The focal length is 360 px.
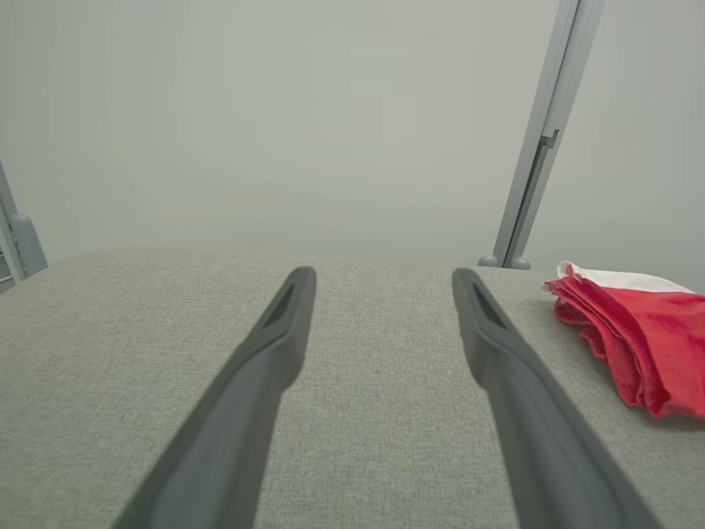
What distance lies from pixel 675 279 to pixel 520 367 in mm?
927

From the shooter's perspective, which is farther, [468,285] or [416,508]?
[416,508]

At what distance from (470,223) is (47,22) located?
2.669 ft

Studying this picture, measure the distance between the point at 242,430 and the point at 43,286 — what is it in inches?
16.85

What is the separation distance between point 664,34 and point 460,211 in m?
0.437

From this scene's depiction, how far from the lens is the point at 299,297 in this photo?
0.091 m

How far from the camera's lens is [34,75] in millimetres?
663

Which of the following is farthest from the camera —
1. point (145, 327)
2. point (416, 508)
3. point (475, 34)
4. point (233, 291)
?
point (475, 34)

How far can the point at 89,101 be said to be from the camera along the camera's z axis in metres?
0.676

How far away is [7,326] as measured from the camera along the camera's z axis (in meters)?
0.320

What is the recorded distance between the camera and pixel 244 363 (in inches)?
2.92

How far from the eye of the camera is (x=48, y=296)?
364mm

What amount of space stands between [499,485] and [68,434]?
0.815 ft

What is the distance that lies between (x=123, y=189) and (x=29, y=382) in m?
0.596

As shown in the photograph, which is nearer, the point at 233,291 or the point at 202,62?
the point at 233,291

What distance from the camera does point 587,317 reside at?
0.902 ft

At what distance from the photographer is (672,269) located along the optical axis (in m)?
0.697

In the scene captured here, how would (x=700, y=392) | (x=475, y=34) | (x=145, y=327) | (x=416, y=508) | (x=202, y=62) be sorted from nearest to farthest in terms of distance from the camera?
1. (x=416, y=508)
2. (x=700, y=392)
3. (x=145, y=327)
4. (x=475, y=34)
5. (x=202, y=62)

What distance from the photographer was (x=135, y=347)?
0.956ft

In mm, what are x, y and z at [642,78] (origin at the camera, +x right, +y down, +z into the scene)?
(489, -316, 536)

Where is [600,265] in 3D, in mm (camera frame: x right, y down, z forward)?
(526, 3, 710)

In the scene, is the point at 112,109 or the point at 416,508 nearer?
the point at 416,508

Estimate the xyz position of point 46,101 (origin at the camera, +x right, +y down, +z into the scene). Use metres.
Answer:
(-0.551, -0.296, 0.685)
